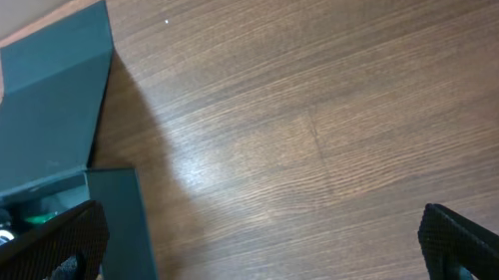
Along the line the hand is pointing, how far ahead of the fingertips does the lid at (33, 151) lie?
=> 24.5 centimeters
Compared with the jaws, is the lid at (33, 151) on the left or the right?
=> left
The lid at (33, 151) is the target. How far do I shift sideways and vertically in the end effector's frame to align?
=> 27.4 centimeters left and 14.2 centimeters down
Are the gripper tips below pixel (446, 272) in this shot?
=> no
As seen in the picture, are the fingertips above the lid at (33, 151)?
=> no
